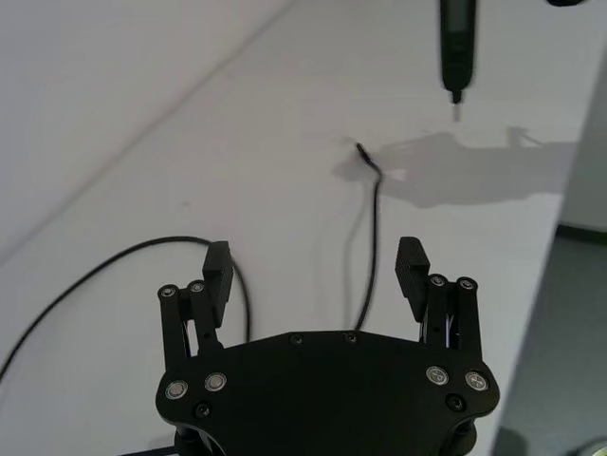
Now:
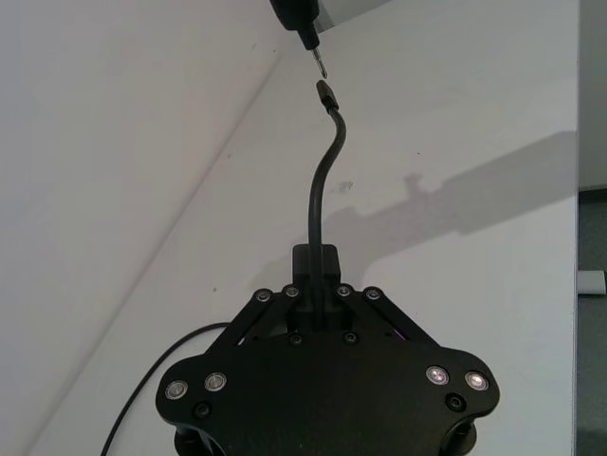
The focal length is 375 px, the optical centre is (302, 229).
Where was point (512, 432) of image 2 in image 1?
hidden
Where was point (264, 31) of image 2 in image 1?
out of view
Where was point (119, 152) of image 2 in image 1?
[150, 41]
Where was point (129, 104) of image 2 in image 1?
out of view
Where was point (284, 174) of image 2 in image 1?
[311, 121]
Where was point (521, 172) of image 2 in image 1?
[543, 189]
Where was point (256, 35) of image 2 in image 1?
out of view
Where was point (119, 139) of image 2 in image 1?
[155, 28]
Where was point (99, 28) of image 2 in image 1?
out of view
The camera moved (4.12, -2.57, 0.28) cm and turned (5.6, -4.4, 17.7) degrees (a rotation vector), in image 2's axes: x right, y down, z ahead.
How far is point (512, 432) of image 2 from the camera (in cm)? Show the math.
Match in image 1: hidden, so can't triangulate
Estimated depth ≈ 22.4 cm
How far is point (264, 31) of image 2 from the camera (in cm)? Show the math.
Match in image 1: out of view, so can't triangulate
Estimated depth ≈ 92.3 cm
